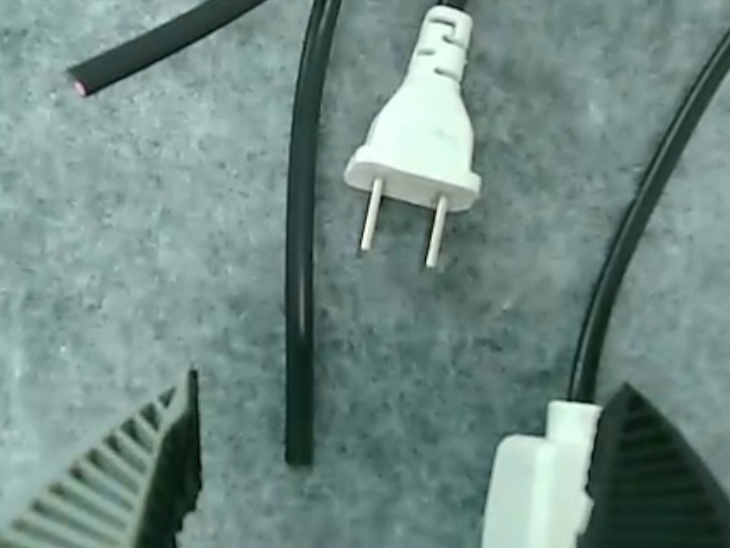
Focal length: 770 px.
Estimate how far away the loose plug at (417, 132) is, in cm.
13.3
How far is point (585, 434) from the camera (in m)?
0.135
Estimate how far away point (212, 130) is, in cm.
14.3
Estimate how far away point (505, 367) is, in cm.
14.9
